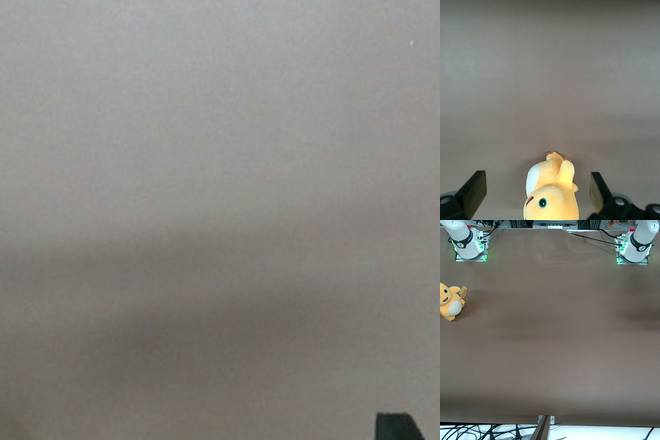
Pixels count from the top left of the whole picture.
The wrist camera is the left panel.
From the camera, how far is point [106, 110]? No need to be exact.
Looks like 0.56 m.
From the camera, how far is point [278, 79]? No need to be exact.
Looks like 0.56 m.
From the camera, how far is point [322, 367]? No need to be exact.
Looks like 0.62 m.
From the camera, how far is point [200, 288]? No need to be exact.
Looks like 0.60 m.
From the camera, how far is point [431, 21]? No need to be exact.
Looks like 0.55 m.
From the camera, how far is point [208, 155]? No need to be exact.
Looks like 0.57 m.
